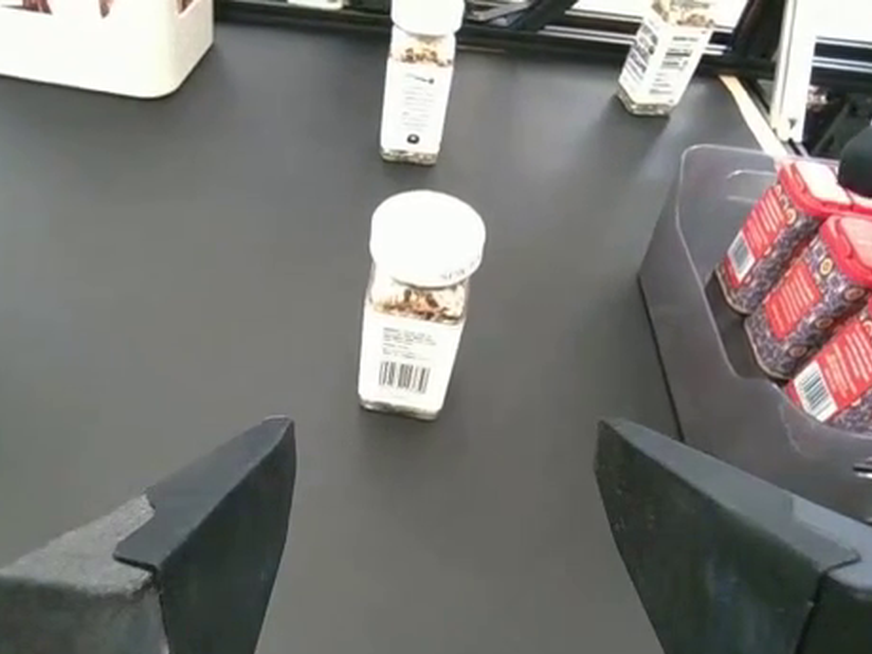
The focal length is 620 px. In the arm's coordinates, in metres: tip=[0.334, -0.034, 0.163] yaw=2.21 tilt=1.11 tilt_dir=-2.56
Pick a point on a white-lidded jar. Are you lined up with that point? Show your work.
White-lidded jar: at (427, 228)
Where the gripper would land if lowered vertically: below the image
Error right in the image ≈ 0.011 m
Error up in the image ≈ 0.141 m
Image right, in the arm's axes = (cos(yaw), sin(yaw)) = (cos(2.21), sin(2.21)) = (-0.597, 0.803)
Image up, in the arm's axes = (-sin(yaw), cos(yaw)) = (-0.803, -0.597)
Move = error right * image right + error up * image up = 0.011 * (-0.597, 0.803) + 0.141 * (-0.803, -0.597) = (-0.120, -0.075) m
Target = tip + move = (0.334, -0.034) + (-0.120, -0.075) = (0.214, -0.109) m
Length of the move = sqrt((-0.120)^2 + (-0.075)^2) = 0.142 m
Lined up (within 0.02 m)? 0.142 >= 0.02, so no
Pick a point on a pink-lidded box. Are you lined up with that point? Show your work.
Pink-lidded box: at (806, 198)
Where the gripper would land if lowered vertically: below the image
Error right in the image ≈ 0.216 m
Error up in the image ≈ 0.213 m
Image right, in the arm's axes = (cos(yaw), sin(yaw)) = (cos(2.21), sin(2.21)) = (-0.597, 0.803)
Image up, in the arm's axes = (-sin(yaw), cos(yaw)) = (-0.803, -0.597)
Move = error right * image right + error up * image up = 0.216 * (-0.597, 0.803) + 0.213 * (-0.803, -0.597) = (-0.300, 0.046) m
Target = tip + move = (0.334, -0.034) + (-0.300, 0.046) = (0.034, 0.012) m
Length of the move = sqrt((-0.300)^2 + 0.046^2) = 0.304 m
Lined up (within 0.02 m)? 0.304 >= 0.02, so no
